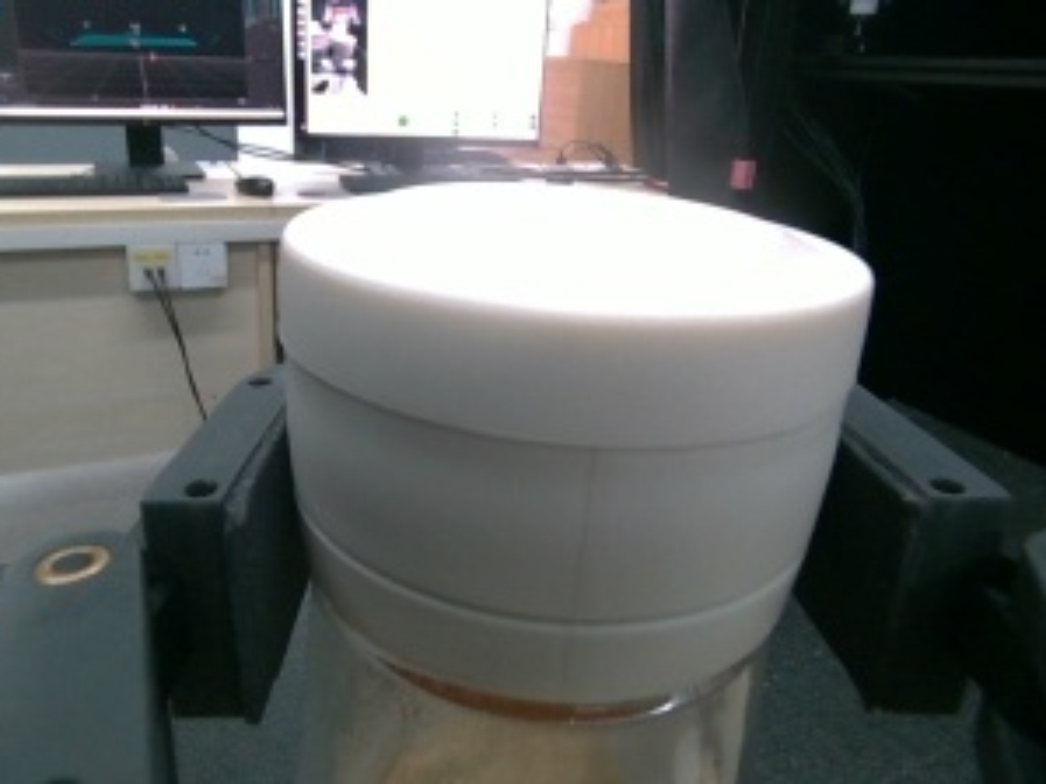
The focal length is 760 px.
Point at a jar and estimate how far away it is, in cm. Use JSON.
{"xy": [571, 379], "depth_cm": 5.7}
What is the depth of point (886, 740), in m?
0.471
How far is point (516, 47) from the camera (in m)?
1.799
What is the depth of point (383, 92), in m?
1.732
